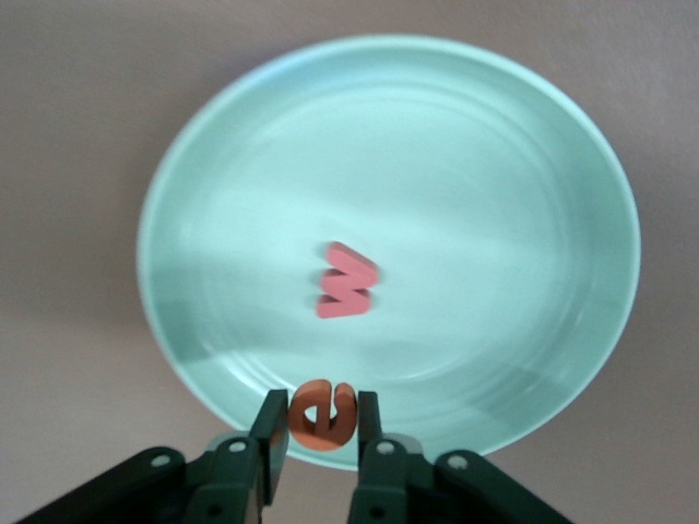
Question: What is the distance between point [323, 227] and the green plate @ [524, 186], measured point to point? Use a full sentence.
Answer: The distance of point [323, 227] from the green plate @ [524, 186] is about 3.3 inches.

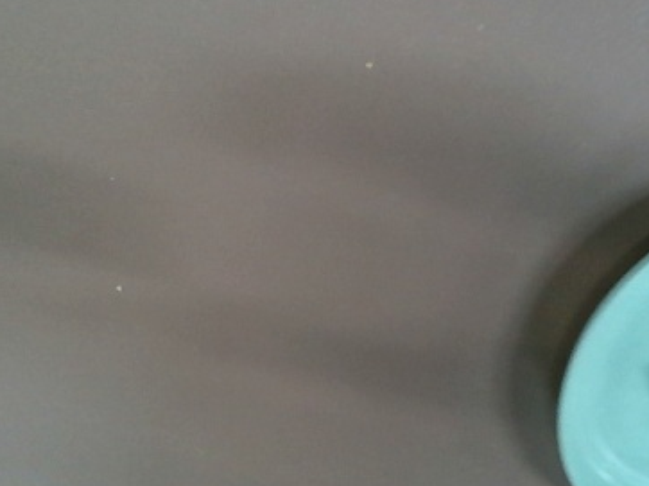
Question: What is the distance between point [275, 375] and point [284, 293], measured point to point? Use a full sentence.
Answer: The distance of point [275, 375] from point [284, 293] is about 1.7 inches.

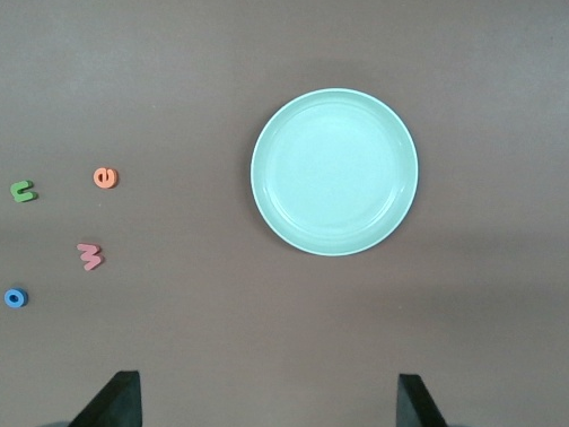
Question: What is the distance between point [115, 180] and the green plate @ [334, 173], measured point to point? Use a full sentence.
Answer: The distance of point [115, 180] from the green plate @ [334, 173] is about 10.6 inches.

